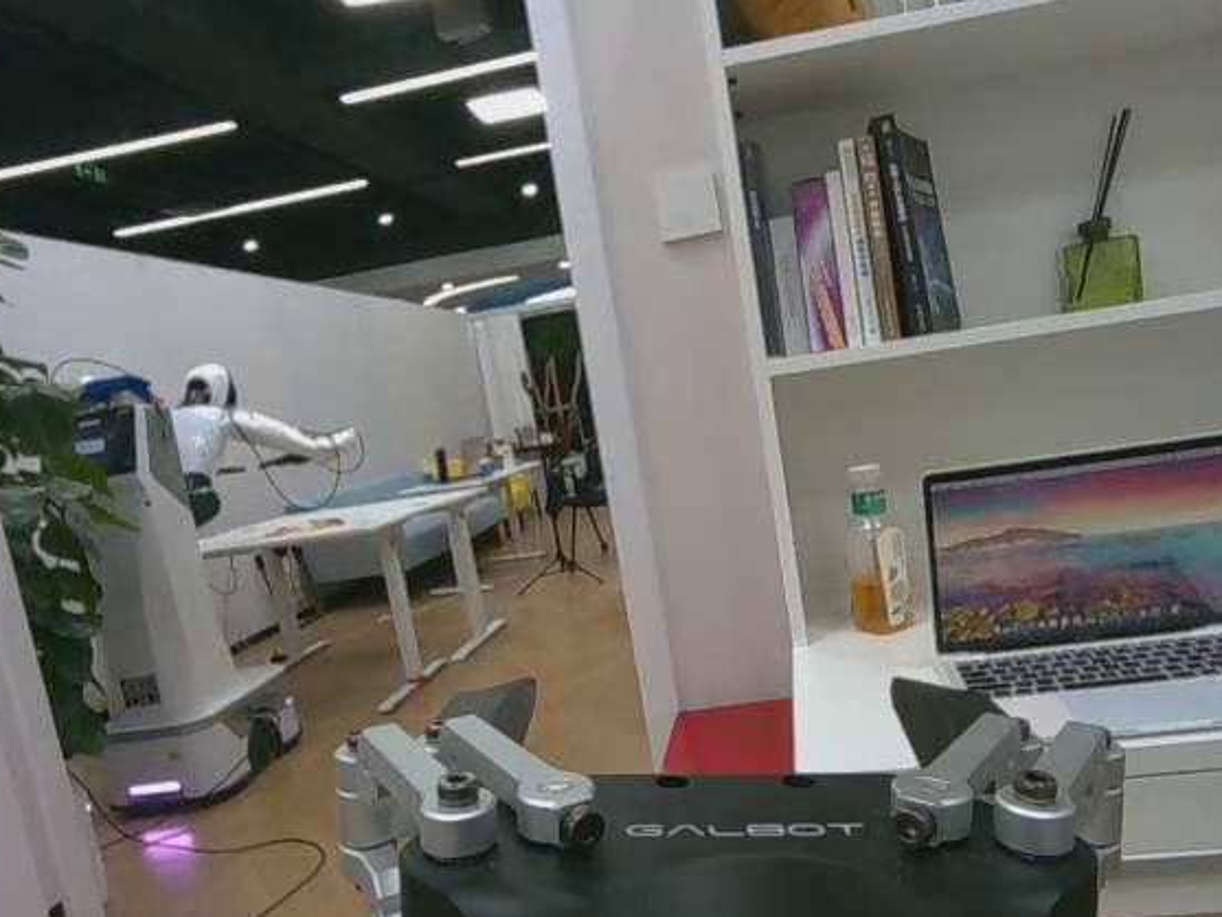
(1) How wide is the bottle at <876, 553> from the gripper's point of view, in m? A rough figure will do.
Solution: The bottle at <876, 553>: about 0.07 metres.
